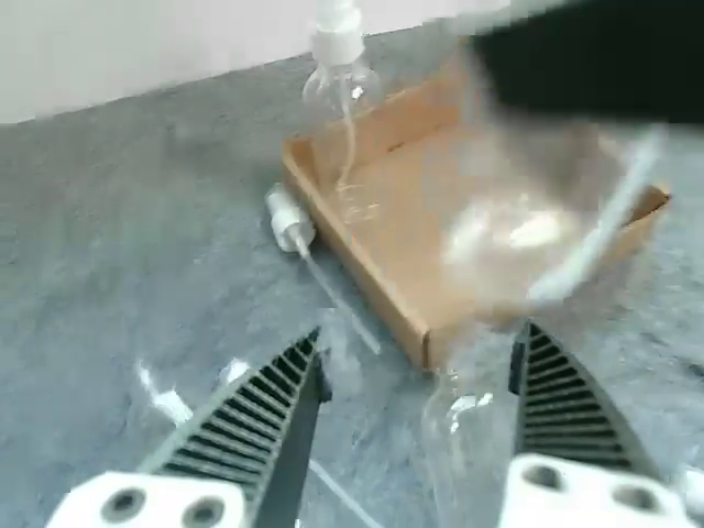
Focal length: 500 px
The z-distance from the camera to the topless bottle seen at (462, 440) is 228 millimeters.
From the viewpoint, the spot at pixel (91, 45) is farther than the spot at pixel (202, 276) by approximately 88 millimeters.
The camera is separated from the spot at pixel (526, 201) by 302 millimeters.
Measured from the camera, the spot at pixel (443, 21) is 431 millimeters away.
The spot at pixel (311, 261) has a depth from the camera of 293 millimeters.
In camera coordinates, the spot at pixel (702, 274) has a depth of 266 millimeters.
